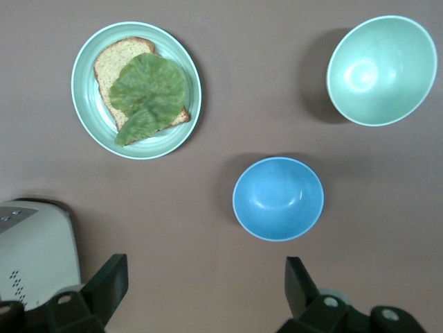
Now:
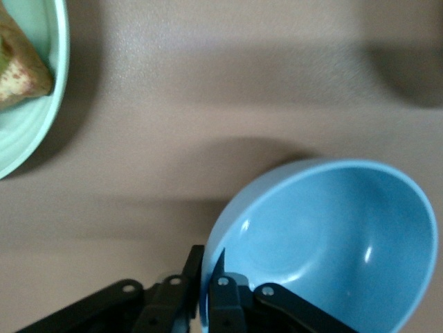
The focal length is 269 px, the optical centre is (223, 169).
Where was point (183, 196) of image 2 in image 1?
[233, 162]
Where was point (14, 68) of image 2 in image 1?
[182, 113]
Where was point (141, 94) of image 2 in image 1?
[219, 121]
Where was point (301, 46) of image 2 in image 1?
[278, 102]
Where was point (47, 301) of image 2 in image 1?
[169, 215]
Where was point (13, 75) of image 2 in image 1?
[181, 116]
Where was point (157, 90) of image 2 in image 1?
[225, 119]
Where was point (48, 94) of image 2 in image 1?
[188, 121]
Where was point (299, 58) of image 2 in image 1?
[277, 106]
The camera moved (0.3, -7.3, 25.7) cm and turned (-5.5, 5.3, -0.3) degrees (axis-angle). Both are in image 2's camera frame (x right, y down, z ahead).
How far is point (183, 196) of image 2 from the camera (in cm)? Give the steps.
Match in image 1: (233, 162)
Lens distortion: small
Without the rotation = (233, 162) rotated by (5.5, -5.3, 0.3) degrees = (208, 136)
Shift in y = 136 - 196 = -60 px
Pixels from centre = 136 - 169 = -33 px
Depth = (focal length * move down - pixels from centre * move ahead) / shift = (269 * (-7.3) - (-33) * 25.7) / (-60) = (-1963.7 - (-848.1)) / (-60) = -1115.6 / (-60) = 18.6 cm
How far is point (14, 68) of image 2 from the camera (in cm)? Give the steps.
Match in image 1: (182, 113)
Lens distortion: small
Without the rotation = (182, 113) rotated by (5.5, -5.3, 0.3) degrees = (155, 84)
Shift in x = 155 - 14 = 141 px
Pixels from centre = 155 - 223 = -68 px
Depth = (focal length * move right - pixels from centre * move ahead) / shift = (269 * 0.3 - (-68) * 25.7) / 141 = (80.7 - (-1747.6)) / 141 = 1828.3 / 141 = 13.0 cm
